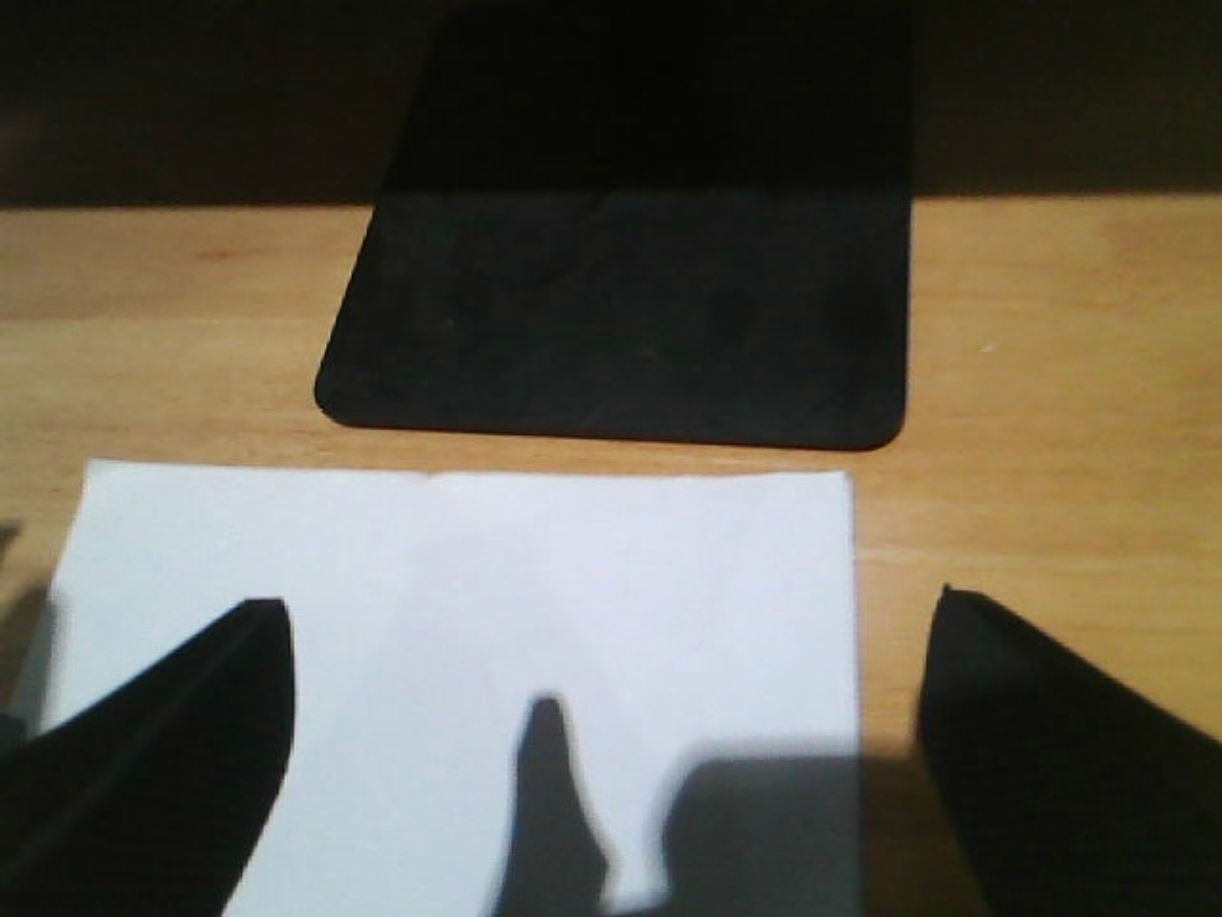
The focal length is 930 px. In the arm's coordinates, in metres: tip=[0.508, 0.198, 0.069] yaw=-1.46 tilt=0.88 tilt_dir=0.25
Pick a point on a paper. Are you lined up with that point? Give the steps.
Paper: at (680, 606)
Spot straight below the gripper: (677, 783)
Error right in the picture ≈ 0.003 m
Error up in the picture ≈ 0.041 m
Picture right, in the arm's axes = (cos(yaw), sin(yaw)) = (cos(-1.46), sin(-1.46)) = (0.111, -0.994)
Picture up, in the arm's axes = (-sin(yaw), cos(yaw)) = (0.994, 0.111)
Move = error right × picture right + error up × picture up = 0.003 × (0.111, -0.994) + 0.041 × (0.994, 0.111) = (0.041, 0.002) m
Goal = tip + move = (0.508, 0.198) + (0.041, 0.002) = (0.549, 0.200) m
Length of the move = √(0.041² + 0.002²) = 0.041 m
Lined up (within 0.02 m)? 0.041 ≥ 0.02, so no
